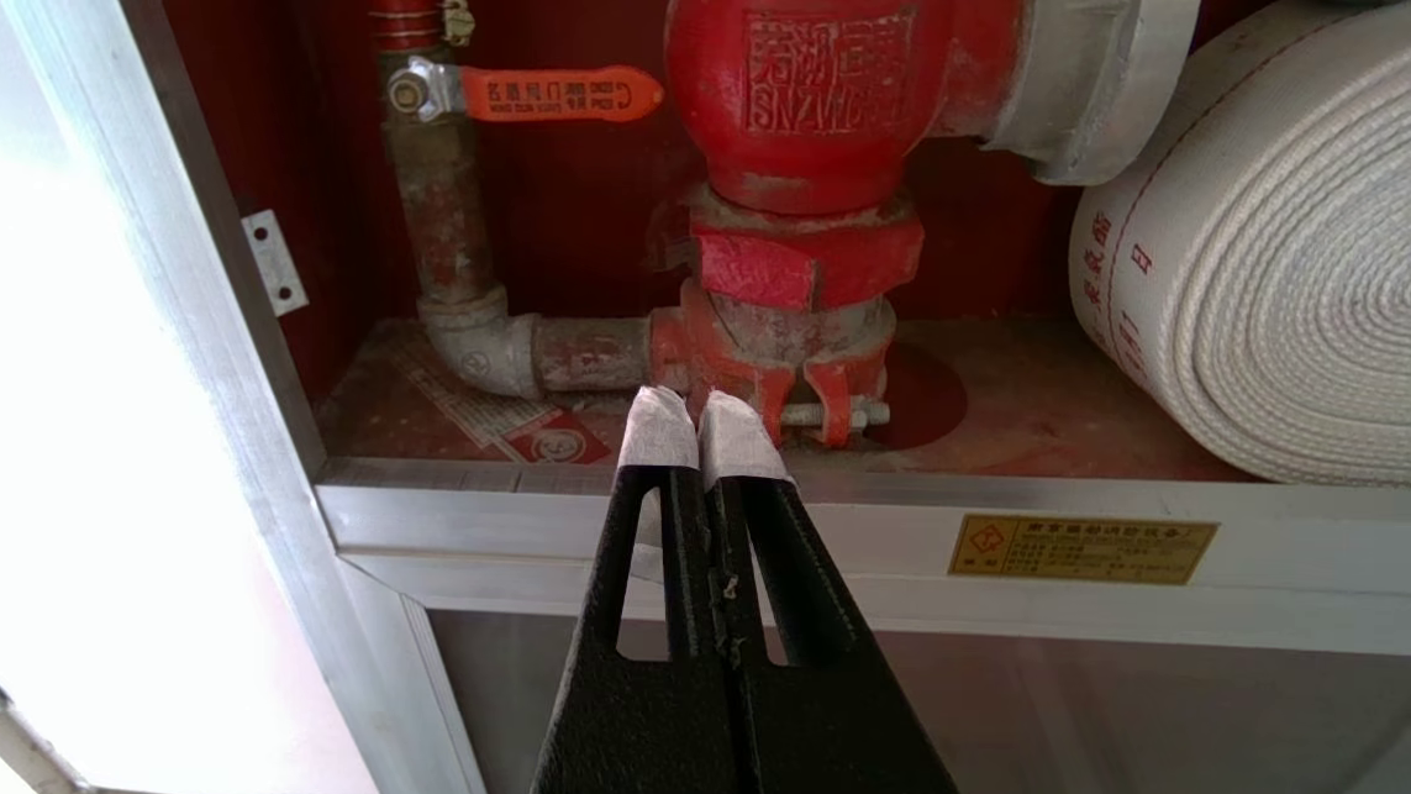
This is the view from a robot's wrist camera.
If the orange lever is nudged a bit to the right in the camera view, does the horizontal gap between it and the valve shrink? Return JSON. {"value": "yes"}
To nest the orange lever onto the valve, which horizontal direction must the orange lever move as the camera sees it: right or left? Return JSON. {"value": "right"}
